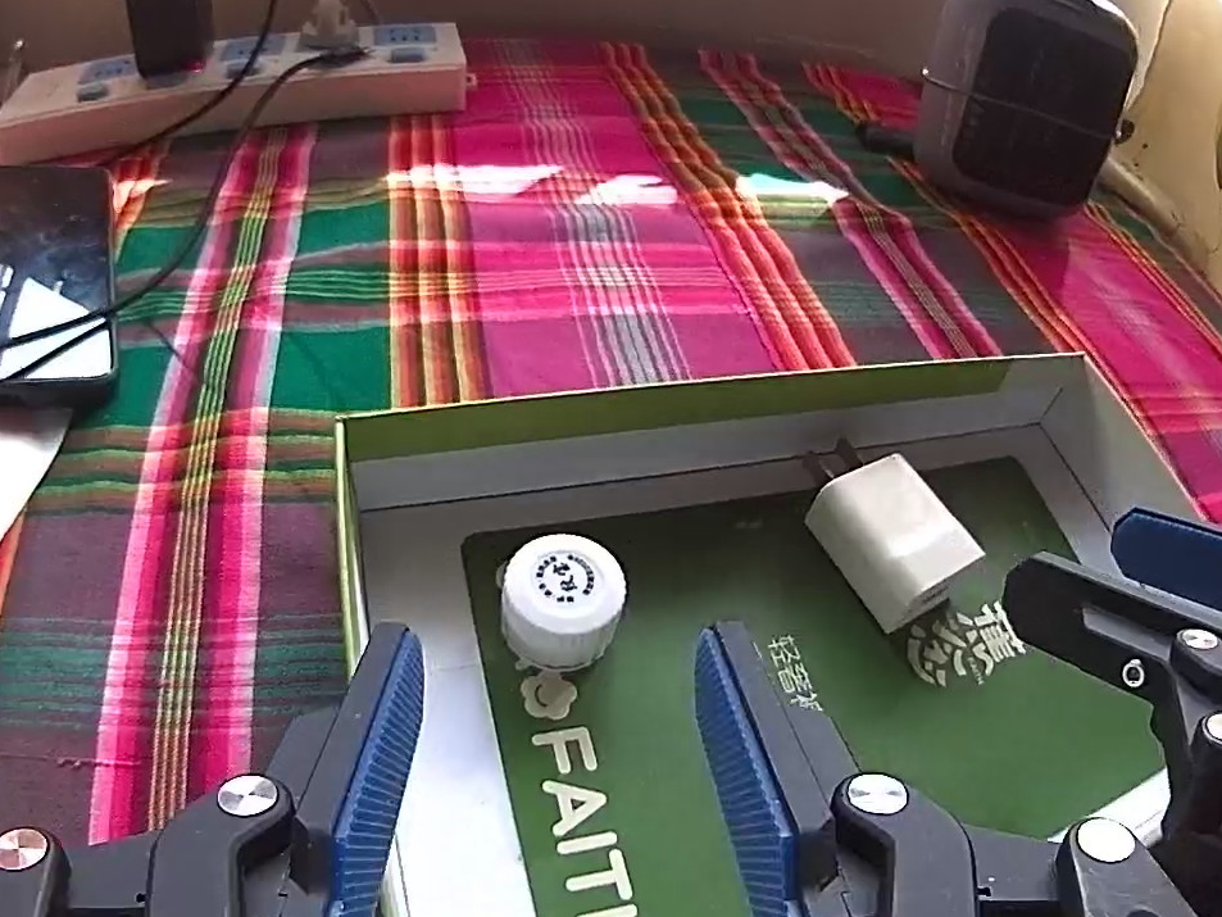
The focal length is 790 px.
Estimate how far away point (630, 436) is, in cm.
20.1
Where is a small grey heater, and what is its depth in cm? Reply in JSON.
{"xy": [1030, 95], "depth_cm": 31.6}
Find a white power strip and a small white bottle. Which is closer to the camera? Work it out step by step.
White power strip: at (385, 87), depth ≈ 34.9 cm
Small white bottle: at (560, 598), depth ≈ 16.7 cm
Comparison: 16.7 < 34.9
Closer: small white bottle
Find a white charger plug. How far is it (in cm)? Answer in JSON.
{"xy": [894, 541], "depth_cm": 18.3}
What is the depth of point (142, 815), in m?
0.141
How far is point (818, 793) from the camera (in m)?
0.077
